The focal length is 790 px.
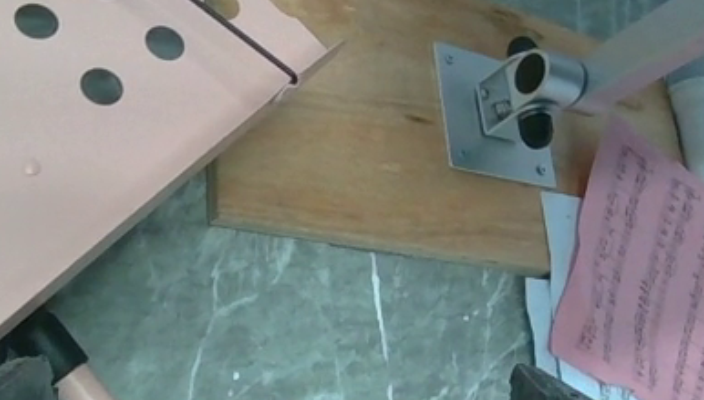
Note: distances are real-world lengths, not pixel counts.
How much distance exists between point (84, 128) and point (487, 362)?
0.982ft

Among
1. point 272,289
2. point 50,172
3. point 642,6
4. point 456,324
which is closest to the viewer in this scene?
point 50,172

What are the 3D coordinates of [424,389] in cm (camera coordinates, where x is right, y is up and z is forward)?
(4.4, -11.8, 48.2)

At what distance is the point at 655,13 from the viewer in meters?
0.50

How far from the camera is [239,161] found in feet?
1.50

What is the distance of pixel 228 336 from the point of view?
425 millimetres

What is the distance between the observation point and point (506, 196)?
0.57 m

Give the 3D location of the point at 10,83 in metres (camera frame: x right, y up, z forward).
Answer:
(-0.154, 0.052, 0.352)

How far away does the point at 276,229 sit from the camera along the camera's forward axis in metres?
0.46

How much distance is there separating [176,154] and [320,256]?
0.447 feet

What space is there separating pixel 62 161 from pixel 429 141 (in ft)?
0.89

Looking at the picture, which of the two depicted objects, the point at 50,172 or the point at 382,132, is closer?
the point at 50,172

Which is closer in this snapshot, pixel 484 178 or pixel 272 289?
pixel 272 289

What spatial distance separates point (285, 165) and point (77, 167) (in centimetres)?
15.1

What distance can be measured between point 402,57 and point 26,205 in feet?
1.01

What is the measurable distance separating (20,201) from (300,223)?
0.571 ft

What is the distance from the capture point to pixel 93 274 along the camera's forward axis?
1.304 feet

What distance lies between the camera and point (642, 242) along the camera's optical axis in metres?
0.61

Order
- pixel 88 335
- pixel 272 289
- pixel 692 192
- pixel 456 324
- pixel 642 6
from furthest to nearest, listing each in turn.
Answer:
pixel 642 6
pixel 692 192
pixel 456 324
pixel 272 289
pixel 88 335

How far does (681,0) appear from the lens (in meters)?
0.49

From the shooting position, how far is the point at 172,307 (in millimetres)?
414

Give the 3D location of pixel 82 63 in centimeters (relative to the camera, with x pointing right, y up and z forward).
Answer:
(-12.7, 6.4, 37.2)

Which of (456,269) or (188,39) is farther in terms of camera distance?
(456,269)
